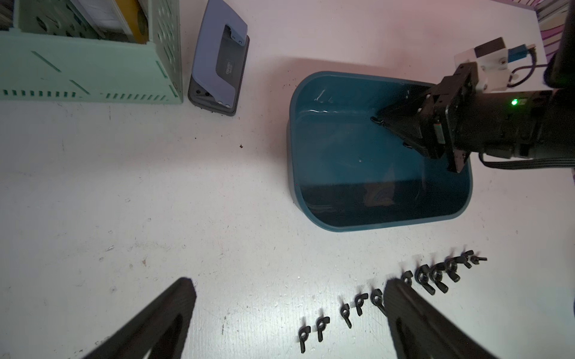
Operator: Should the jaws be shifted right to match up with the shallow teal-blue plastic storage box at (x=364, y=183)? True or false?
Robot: True
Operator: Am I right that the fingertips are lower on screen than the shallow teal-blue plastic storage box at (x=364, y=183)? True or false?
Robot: True.
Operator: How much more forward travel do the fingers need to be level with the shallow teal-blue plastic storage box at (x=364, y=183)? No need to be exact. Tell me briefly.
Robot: It's 19cm.
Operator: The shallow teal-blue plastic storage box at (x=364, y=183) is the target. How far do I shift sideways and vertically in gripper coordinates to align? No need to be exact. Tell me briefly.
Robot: Move the gripper 11cm right and 5cm down.
